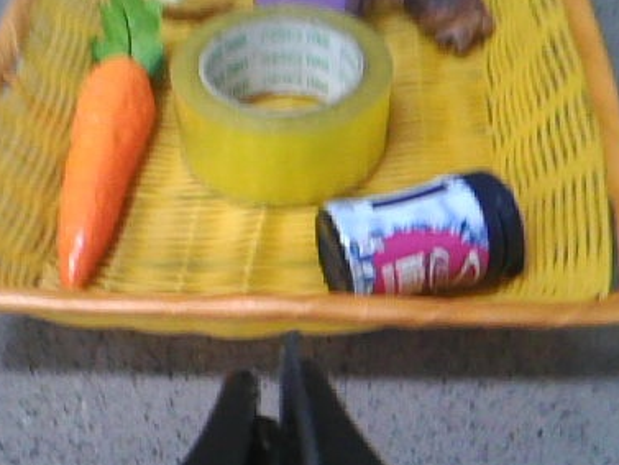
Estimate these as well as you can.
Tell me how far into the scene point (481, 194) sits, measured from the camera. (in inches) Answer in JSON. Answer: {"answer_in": 13.3}
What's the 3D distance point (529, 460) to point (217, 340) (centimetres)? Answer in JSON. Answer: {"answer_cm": 13.6}
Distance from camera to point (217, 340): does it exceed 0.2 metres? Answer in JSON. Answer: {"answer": true}
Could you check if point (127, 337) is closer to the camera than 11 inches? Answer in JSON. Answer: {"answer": false}
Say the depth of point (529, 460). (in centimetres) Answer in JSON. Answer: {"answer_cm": 32.2}
